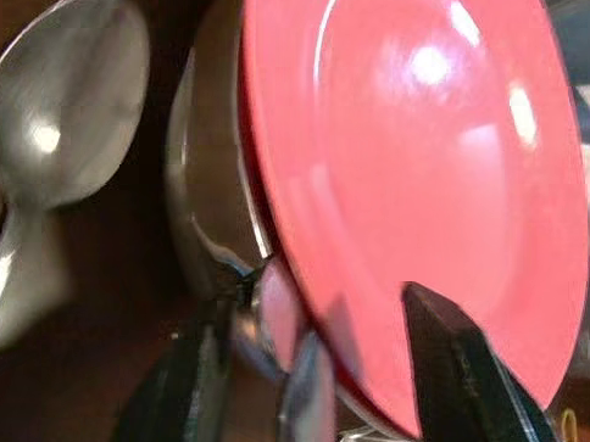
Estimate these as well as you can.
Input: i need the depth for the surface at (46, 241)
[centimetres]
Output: 11.0
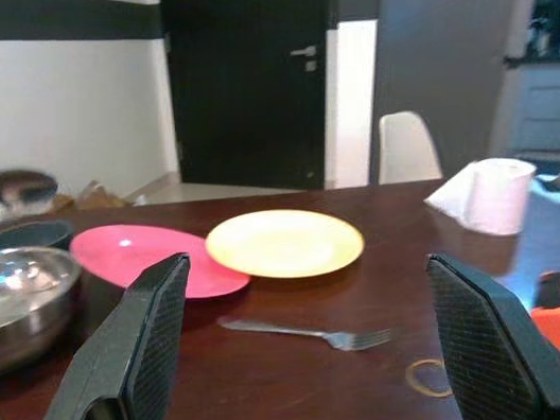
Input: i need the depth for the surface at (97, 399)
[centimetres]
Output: 6.2
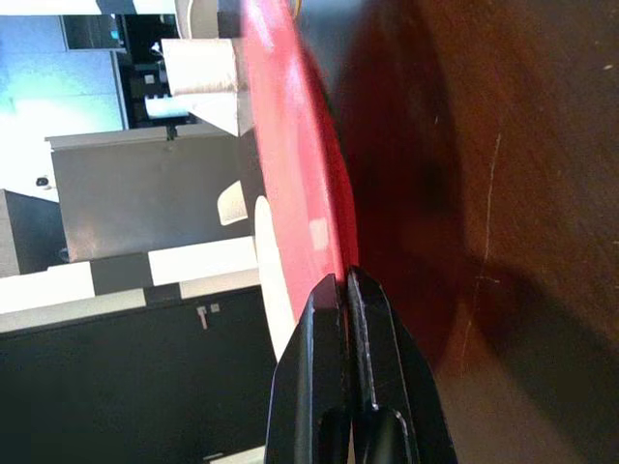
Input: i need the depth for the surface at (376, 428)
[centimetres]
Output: 6.6
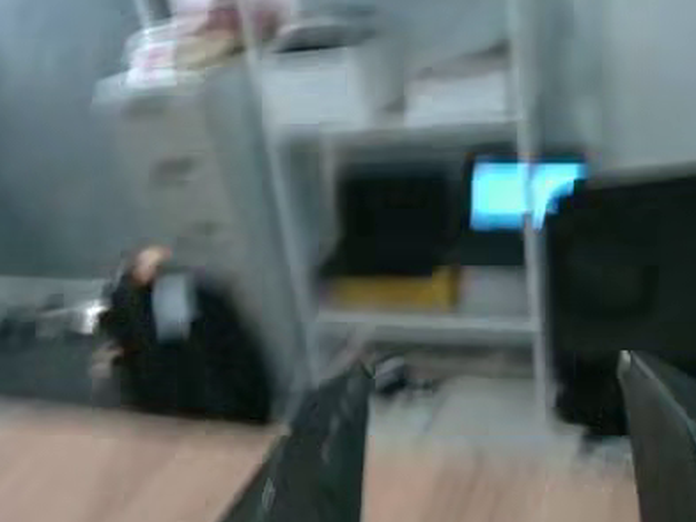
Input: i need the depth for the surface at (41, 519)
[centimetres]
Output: 37.0
